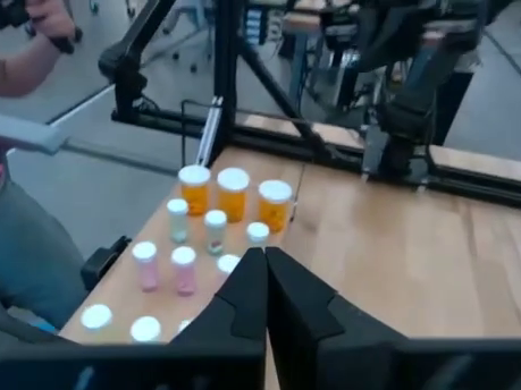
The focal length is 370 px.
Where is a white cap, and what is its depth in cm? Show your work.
Pixel: (146, 327)
Opposite edges: (131, 329), (160, 329)
Size in pixels = 160 − 131 = 29 px
True size ≈ 2.7 cm
Distance from the camera = focal length × true size ÷ size in pixels = 370 × 2.7 ÷ 29 = 34.4 cm
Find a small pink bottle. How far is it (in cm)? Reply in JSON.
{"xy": [184, 254], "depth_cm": 41.6}
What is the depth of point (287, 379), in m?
0.084
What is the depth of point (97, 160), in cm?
227.6
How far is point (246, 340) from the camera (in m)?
0.058
